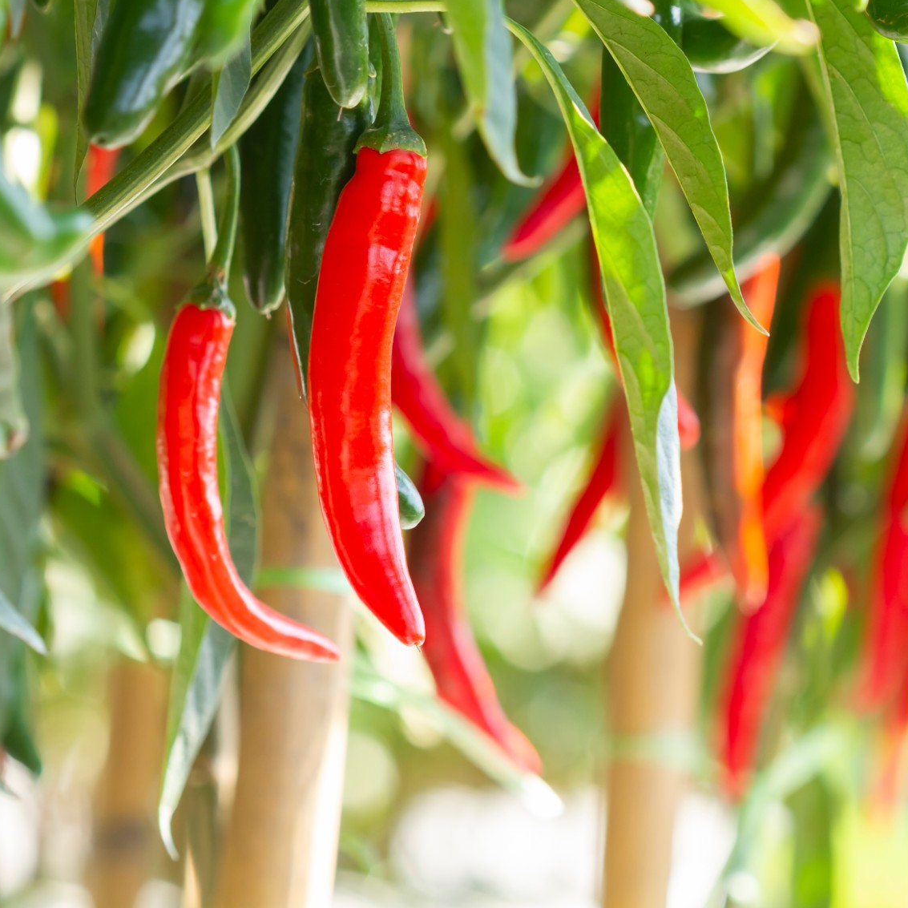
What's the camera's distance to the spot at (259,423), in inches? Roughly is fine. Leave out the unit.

26

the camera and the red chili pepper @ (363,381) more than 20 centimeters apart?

Yes.

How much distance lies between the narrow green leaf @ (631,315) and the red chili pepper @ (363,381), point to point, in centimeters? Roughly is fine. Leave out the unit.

6

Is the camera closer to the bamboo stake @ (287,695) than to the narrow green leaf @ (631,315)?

No.

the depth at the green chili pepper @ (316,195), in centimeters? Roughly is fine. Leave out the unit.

47

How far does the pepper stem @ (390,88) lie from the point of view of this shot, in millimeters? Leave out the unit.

461

